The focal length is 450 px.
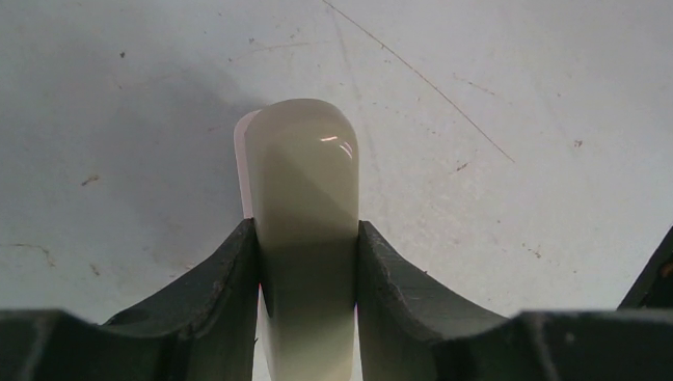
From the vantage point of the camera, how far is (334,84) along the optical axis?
197mm

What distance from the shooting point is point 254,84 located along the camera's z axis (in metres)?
0.190

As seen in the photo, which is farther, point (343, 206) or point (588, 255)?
point (588, 255)

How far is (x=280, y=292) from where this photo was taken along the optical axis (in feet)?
0.420

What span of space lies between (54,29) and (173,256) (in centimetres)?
10.5

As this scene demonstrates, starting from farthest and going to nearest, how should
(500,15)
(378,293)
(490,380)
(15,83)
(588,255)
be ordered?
(588,255), (500,15), (15,83), (378,293), (490,380)

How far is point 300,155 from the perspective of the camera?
0.375 feet

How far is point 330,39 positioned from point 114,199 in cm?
11.5

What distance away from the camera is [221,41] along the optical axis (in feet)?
0.608

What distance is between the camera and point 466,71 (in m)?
0.210

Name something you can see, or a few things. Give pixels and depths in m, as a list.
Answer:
- cream stapler (301, 164): 0.115 m

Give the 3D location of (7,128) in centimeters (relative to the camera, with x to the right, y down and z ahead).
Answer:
(-13.2, -2.5, 17.0)

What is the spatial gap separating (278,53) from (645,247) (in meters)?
0.211

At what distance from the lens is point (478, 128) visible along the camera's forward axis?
8.41 inches

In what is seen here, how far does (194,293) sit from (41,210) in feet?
0.428

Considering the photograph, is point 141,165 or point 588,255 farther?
point 588,255

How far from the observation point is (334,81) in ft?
0.646

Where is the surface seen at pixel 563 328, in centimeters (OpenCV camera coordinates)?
(1.7, 1.0, 3.5)
